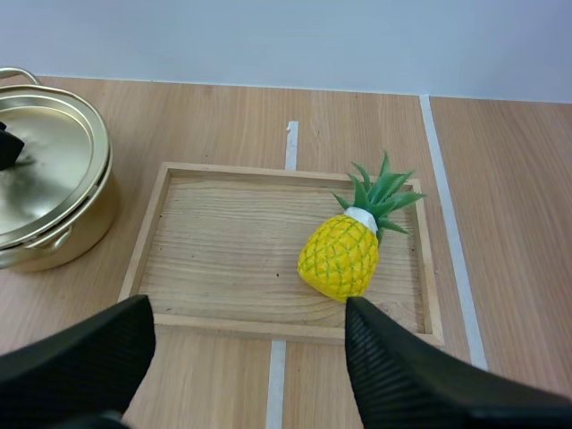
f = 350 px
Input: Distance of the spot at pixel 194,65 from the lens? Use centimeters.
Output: 42.4 centimeters
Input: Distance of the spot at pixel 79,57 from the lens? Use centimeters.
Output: 42.2 centimeters
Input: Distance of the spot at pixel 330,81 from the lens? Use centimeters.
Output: 43.3 centimeters
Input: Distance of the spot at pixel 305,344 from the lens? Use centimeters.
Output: 28.7 centimeters
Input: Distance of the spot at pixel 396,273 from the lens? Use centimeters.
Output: 31.1 centimeters
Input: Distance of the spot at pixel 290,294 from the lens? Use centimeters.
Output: 30.0 centimeters
